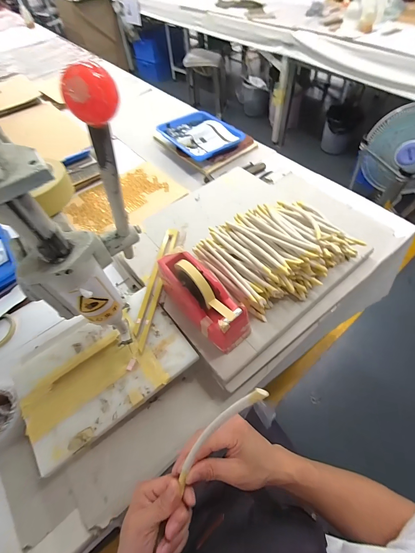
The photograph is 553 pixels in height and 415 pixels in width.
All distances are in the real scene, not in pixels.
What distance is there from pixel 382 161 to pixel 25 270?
158.3cm

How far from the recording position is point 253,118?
87.03 inches

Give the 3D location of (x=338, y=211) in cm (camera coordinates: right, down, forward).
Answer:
(34.5, -17.1, 69.2)

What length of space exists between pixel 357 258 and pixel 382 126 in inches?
45.25

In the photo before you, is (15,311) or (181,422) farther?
(15,311)

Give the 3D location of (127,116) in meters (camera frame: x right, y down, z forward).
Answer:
(-0.327, -0.655, 1.070)

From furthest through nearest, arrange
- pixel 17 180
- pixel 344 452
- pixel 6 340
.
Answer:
pixel 344 452
pixel 6 340
pixel 17 180

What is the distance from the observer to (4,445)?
1.503ft

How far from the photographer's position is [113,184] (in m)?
0.259

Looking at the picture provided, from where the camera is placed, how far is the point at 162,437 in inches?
18.60

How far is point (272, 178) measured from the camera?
779mm

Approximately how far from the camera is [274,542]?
43.5 cm

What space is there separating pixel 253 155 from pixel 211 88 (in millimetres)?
1890

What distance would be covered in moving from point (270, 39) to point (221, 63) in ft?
1.474

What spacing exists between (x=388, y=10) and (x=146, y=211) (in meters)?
1.911

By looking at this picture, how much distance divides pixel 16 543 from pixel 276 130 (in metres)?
2.325

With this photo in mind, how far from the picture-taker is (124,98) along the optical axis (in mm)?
1171

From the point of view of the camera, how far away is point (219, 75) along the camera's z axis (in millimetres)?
2106

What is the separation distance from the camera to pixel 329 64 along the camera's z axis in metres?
1.557

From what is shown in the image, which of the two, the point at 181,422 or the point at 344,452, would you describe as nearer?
the point at 181,422

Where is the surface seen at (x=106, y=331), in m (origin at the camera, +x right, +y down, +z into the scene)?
(-0.201, 0.111, 0.523)

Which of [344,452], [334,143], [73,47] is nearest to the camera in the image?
[344,452]

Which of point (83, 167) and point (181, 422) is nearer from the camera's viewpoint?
point (181, 422)
